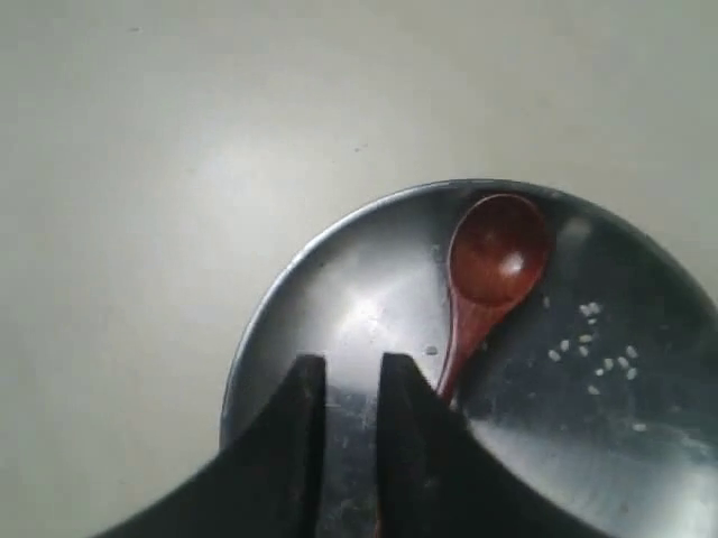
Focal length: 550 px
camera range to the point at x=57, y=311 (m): 0.27
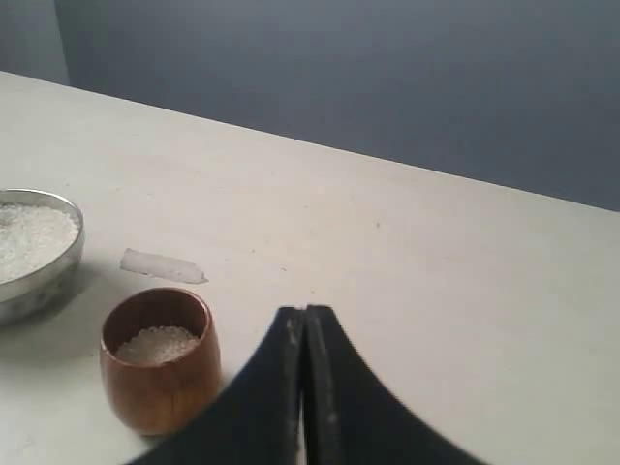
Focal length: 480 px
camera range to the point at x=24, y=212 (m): 0.43
